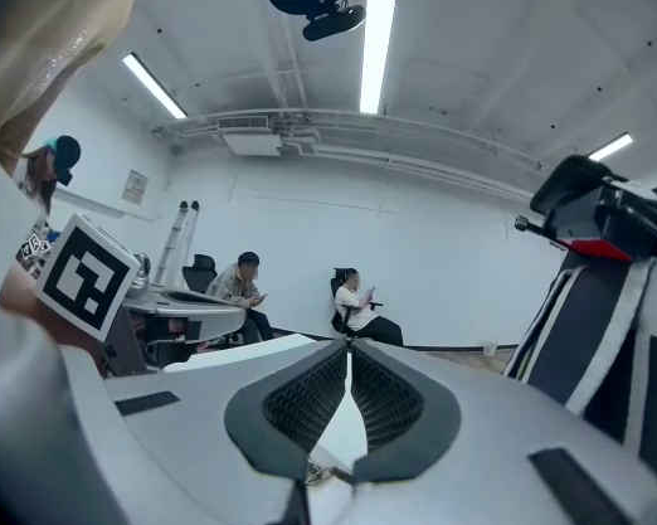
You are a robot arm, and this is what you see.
Q1. Kindly provide the distance between the point at (x=363, y=285) and the point at (x=280, y=292). (in m)
A1. 1.24 meters.

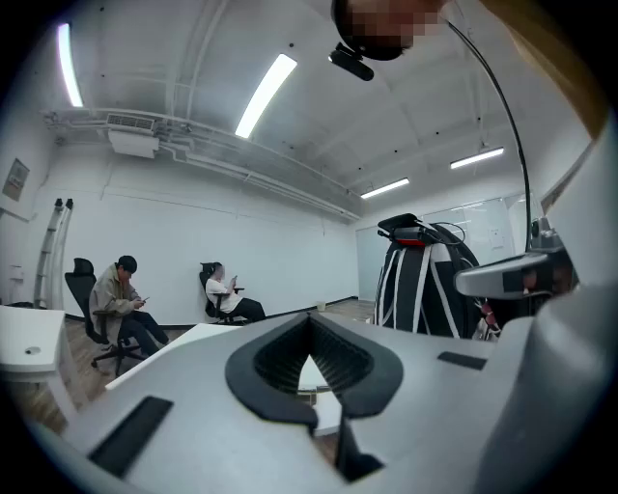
Q2. Kindly provide the distance between the point at (x=405, y=125) and the point at (x=311, y=233). (in m)
A2. 3.48 meters.

